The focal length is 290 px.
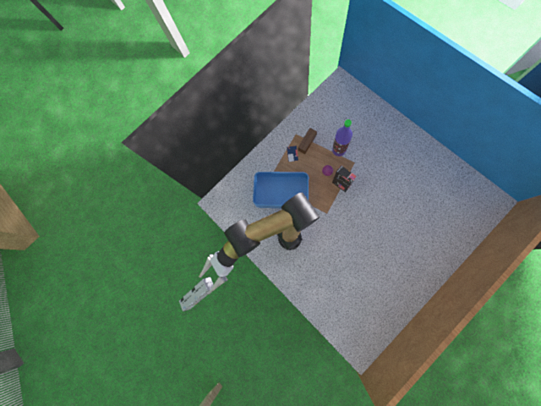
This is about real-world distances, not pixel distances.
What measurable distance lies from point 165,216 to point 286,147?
3.909 feet

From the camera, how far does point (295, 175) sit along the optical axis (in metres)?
1.520

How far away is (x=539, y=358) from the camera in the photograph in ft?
5.906

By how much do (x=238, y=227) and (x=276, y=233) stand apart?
130 millimetres

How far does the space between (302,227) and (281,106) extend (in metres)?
1.361

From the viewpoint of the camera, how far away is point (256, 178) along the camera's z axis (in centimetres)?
154.2

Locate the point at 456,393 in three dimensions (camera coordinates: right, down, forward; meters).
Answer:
(1.156, 1.183, 1.805)

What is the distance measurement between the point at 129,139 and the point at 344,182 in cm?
97.1

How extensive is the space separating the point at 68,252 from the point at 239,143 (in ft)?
5.240

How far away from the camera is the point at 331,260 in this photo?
1.438m

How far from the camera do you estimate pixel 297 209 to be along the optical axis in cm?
92.9

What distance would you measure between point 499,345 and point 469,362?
21.6cm

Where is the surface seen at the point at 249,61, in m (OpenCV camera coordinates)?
(-0.102, -0.701, 1.439)

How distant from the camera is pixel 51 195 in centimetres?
238.7

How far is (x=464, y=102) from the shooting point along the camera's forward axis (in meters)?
1.213

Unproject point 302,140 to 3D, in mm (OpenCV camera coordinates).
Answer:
(167, -328, 1534)

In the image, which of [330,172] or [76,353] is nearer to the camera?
[330,172]

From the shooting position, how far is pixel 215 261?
41.70 inches

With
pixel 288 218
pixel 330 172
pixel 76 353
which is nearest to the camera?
pixel 288 218

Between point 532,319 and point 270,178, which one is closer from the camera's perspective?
point 270,178

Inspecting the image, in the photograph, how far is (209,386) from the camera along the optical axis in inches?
77.02

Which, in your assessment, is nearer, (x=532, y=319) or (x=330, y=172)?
(x=330, y=172)

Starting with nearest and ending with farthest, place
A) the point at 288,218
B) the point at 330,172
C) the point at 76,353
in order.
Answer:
the point at 288,218, the point at 330,172, the point at 76,353
